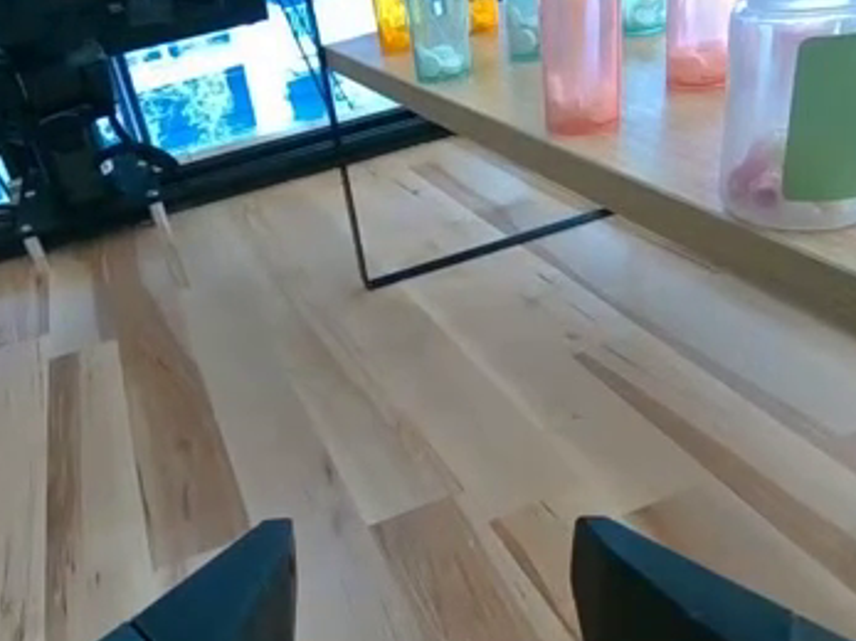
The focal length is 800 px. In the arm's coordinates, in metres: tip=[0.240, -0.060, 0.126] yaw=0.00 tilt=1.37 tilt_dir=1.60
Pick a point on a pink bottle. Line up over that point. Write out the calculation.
Pink bottle: at (566, 55)
Spot straight below the gripper: below the image
Offset right in the image ≈ 0.051 m
Offset up in the image ≈ 0.163 m
Image right, in the arm's axes = (cos(yaw), sin(yaw)) = (cos(0.00), sin(0.00)) = (1.000, 0.000)
Image up, in the arm's axes = (-sin(yaw), cos(yaw)) = (0.000, 1.000)
Move = offset right × image right + offset up × image up = 0.051 × (1.000, 0.000) + 0.163 × (0.000, 1.000) = (0.051, 0.163) m
Goal = tip + move = (0.240, -0.060) + (0.051, 0.163) = (0.291, 0.103) m
Length of the move = √(0.051² + 0.163²) = 0.171 m
Lined up to begin with (within 0.02 m)? 0.171 ≥ 0.02, so no
